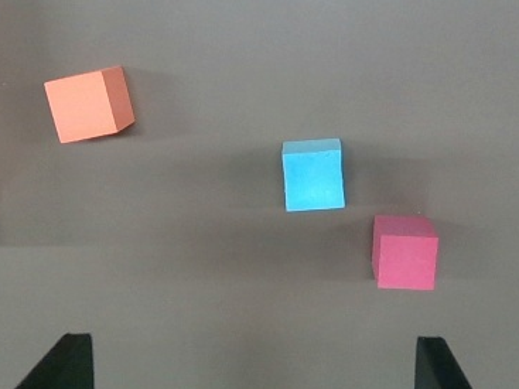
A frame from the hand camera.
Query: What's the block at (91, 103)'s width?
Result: Roughly 7.4 cm.
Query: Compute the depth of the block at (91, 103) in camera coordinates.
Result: Around 53.0 cm.
